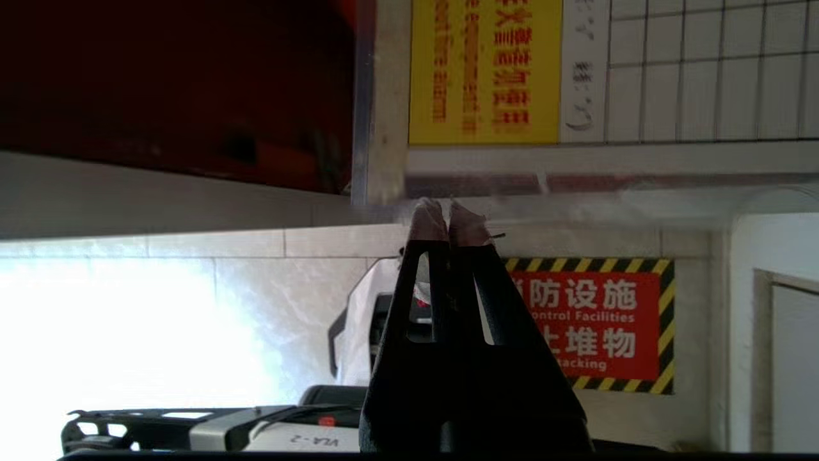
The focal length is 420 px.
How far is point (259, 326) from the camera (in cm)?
155.1
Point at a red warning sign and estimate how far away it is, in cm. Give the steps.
Pixel: (594, 327)
Edges: (589, 257), (589, 388)
Size in the image = 388 - 257 = 131 px
True size ~ 39.4 cm
Distance = focal length * true size / size in the image = 420 * 39.4 / 131 = 126.3 cm
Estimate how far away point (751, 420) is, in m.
1.02
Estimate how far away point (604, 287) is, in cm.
117.3
